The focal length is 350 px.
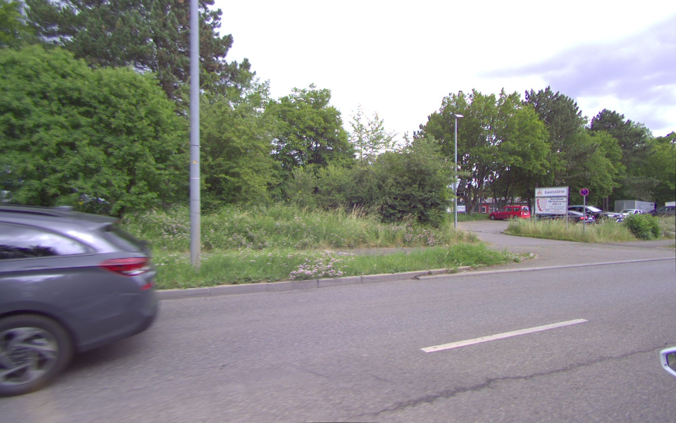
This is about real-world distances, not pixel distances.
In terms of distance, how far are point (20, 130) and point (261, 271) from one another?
8.19 meters

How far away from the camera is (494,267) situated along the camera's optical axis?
9.12 metres

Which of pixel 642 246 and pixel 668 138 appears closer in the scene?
pixel 642 246

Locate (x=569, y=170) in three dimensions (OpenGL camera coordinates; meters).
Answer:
(28.29, 5.13, -42.83)

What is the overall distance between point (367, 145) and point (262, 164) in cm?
1730

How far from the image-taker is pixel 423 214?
52.2 ft

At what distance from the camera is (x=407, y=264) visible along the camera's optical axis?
852 cm

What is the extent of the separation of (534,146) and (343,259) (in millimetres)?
36082

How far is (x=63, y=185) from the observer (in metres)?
9.91

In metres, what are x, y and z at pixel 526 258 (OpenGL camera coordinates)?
(6.03, -1.37, -11.24)

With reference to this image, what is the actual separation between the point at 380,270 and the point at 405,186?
339 inches

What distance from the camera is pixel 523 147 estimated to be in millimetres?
36853

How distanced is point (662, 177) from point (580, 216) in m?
47.3

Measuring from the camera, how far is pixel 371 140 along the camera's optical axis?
1245 inches

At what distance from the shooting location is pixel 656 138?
207 feet

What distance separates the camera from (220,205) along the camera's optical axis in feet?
42.7

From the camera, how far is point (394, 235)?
1435 cm

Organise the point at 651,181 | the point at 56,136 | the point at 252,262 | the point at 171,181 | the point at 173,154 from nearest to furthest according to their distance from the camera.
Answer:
the point at 252,262, the point at 56,136, the point at 173,154, the point at 171,181, the point at 651,181

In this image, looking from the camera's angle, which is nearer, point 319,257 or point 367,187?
point 319,257

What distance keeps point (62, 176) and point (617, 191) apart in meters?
71.5

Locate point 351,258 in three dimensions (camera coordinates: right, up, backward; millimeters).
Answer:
(254, -1037, -8368)

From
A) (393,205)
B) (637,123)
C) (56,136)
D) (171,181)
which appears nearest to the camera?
(56,136)
